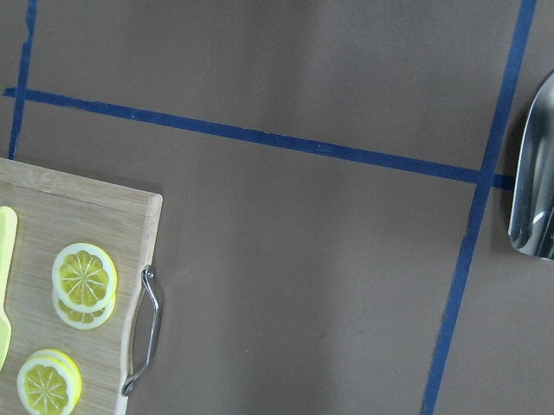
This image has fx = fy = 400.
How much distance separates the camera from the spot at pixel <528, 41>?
Relative to the camera, the spot at pixel <528, 41> sits at a depth of 28.7 cm.
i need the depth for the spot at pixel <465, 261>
The distance from the camera to the spot at pixel <465, 261> is 30.5 cm.
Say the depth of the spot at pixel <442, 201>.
In camera coordinates, the spot at pixel <442, 201> has a depth of 30.5 cm.
